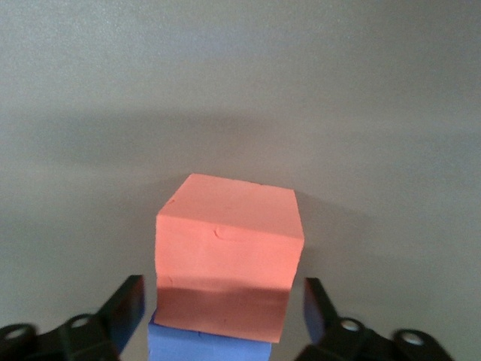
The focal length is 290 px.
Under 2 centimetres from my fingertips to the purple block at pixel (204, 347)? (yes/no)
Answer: No.
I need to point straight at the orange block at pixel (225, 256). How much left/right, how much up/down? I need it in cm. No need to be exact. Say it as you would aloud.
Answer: Right: zero centimetres and up: four centimetres.
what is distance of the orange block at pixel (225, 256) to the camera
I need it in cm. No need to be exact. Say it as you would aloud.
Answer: Twelve centimetres.
